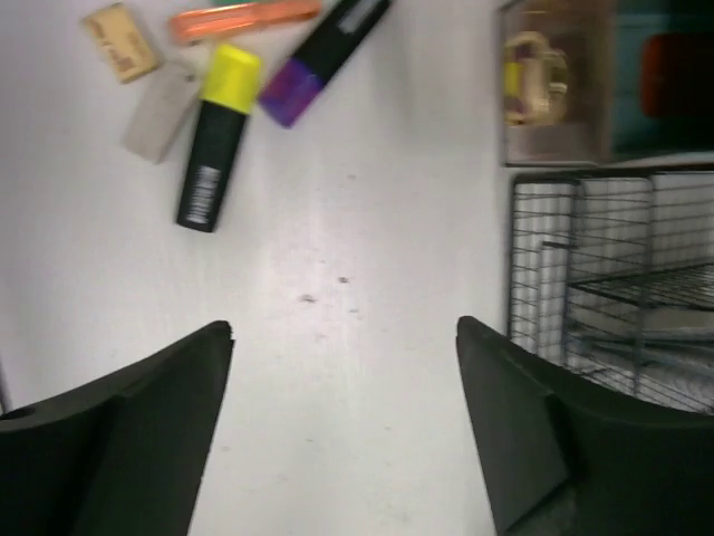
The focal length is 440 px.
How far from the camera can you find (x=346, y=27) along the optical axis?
0.26m

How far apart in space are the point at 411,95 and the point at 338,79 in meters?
0.05

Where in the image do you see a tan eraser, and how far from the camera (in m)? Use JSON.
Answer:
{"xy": [119, 41], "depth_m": 0.224}

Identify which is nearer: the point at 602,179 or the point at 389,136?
the point at 389,136

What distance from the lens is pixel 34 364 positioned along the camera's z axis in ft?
0.83

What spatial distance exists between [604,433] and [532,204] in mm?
313

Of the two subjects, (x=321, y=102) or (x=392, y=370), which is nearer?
(x=321, y=102)

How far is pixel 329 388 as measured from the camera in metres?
0.32

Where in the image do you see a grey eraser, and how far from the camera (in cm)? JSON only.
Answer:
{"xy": [160, 108], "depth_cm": 23.8}

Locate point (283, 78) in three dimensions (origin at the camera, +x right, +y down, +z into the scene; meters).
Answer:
(-0.044, -0.111, 0.254)

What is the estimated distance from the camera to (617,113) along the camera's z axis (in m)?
0.25

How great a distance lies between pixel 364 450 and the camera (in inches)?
13.53

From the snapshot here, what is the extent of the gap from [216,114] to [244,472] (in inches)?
9.52

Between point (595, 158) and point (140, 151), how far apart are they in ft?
0.88

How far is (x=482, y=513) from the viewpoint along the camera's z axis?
402mm

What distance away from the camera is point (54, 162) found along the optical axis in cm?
23.6

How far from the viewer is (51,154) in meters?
0.23

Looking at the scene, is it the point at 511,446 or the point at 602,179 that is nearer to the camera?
the point at 511,446

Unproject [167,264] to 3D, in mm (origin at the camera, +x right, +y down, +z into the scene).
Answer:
(-116, -4, 267)

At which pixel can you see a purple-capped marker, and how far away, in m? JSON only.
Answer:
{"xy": [324, 57], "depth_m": 0.257}

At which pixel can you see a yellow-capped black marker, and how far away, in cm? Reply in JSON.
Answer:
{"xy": [214, 152], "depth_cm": 24.9}

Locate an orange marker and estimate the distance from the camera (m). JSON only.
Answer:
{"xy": [241, 17], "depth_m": 0.235}
